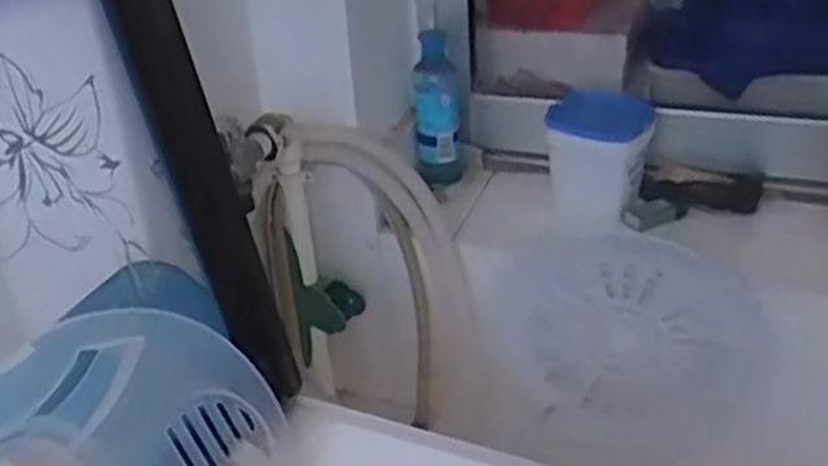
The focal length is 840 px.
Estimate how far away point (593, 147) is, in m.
0.782
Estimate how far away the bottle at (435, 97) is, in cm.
88.9
